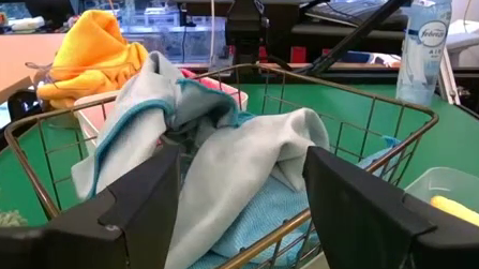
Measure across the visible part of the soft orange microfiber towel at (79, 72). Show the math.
Physical size ≈ 15.9 cm
Edges: (50, 102), (119, 33)
Apparent size = √((119 − 50)² + (102 − 33)²) = 98 px
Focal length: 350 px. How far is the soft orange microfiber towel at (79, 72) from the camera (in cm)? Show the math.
Distance = focal length × physical size ÷ apparent size = 350 × 15.9 ÷ 98 = 56.8 cm
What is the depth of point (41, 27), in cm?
207.8
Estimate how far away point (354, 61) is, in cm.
92.6
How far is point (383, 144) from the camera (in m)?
0.491
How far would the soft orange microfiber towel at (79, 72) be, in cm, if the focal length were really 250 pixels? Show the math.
Distance = focal length × physical size ÷ apparent size = 250 × 15.9 ÷ 98 = 40.6 cm
